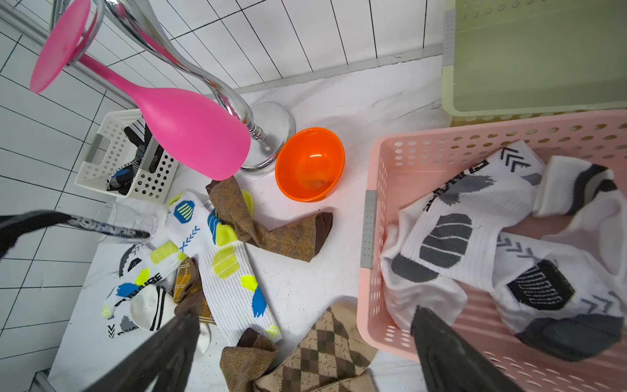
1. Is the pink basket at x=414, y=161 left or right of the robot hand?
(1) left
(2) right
2
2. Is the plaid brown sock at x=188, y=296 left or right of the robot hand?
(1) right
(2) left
2
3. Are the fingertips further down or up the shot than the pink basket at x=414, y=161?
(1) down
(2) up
1
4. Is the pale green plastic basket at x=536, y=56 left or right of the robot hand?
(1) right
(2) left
1
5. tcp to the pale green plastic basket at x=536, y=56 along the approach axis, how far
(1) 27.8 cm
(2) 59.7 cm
1
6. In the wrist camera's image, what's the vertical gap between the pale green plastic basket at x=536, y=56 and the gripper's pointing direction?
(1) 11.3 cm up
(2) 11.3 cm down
1
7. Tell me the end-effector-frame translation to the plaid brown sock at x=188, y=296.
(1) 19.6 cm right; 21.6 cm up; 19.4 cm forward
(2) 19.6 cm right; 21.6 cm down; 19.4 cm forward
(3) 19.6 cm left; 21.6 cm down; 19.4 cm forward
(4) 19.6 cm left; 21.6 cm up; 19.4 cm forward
3
